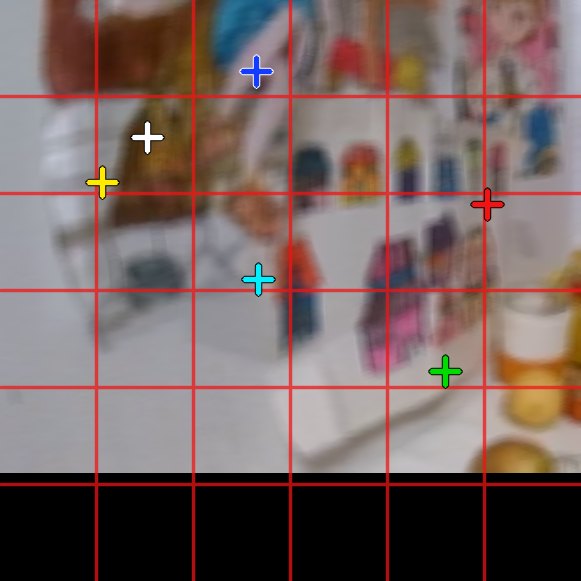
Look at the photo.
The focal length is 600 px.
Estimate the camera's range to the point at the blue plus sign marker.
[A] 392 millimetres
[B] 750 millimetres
A
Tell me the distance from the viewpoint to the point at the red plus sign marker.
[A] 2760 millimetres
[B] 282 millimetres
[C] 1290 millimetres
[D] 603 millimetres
D
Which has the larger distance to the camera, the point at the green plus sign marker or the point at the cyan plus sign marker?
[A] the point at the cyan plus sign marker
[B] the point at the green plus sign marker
B
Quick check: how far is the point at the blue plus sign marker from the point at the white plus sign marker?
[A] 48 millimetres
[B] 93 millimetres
B
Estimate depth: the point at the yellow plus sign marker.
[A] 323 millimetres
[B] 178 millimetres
A
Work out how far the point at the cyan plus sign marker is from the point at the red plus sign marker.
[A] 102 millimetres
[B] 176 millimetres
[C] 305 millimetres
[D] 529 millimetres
C
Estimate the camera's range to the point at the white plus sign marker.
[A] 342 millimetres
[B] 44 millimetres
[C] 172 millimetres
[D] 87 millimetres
A
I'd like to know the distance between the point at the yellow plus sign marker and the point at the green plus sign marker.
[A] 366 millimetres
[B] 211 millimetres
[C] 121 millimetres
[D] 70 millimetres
A
